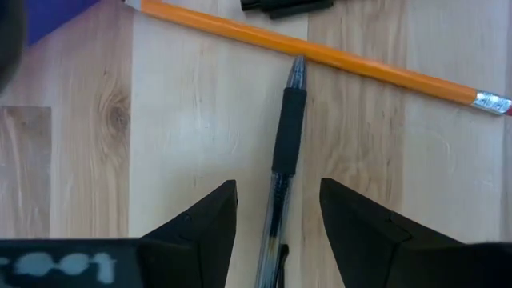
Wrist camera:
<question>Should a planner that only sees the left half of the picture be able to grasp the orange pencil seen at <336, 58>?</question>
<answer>no</answer>
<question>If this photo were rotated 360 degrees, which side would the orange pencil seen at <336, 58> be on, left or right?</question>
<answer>right</answer>
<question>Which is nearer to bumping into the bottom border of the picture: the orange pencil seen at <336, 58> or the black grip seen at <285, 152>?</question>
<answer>the black grip</answer>
